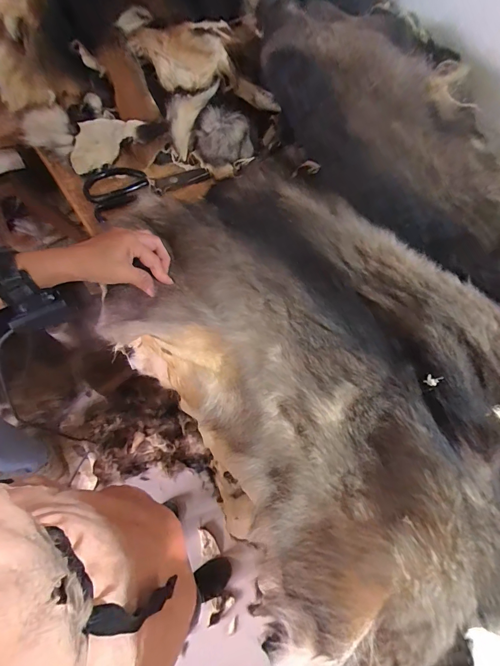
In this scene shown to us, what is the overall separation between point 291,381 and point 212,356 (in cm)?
9.3

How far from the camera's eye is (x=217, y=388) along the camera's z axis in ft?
1.260

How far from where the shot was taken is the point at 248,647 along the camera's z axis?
96.5 centimetres

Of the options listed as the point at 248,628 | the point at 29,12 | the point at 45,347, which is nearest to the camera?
the point at 29,12

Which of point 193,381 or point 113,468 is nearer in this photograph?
point 193,381

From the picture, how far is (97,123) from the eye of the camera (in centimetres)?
51.8

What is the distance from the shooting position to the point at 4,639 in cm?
21.4

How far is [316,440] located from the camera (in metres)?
0.349

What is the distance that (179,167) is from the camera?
1.849 ft

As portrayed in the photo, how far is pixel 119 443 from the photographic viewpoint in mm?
1181

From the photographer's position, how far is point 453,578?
0.263 meters

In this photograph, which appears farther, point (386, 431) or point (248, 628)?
point (248, 628)

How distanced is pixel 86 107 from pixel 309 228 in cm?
41.7

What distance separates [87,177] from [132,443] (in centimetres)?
90.8

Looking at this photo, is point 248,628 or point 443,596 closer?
point 443,596

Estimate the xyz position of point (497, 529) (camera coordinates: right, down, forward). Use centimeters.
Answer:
(21.8, 17.3, 30.7)

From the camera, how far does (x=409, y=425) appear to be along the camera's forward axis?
1.147 ft

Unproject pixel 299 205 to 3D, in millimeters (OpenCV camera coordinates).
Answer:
(67, -171, 468)

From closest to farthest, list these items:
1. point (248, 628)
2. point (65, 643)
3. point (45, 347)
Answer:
point (65, 643), point (248, 628), point (45, 347)

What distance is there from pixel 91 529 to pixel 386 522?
32.2 cm

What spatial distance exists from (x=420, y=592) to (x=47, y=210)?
39.65 inches

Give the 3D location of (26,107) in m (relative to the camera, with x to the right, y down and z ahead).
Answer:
(-0.361, -0.365, 0.564)

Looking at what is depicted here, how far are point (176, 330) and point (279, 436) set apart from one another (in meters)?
0.162
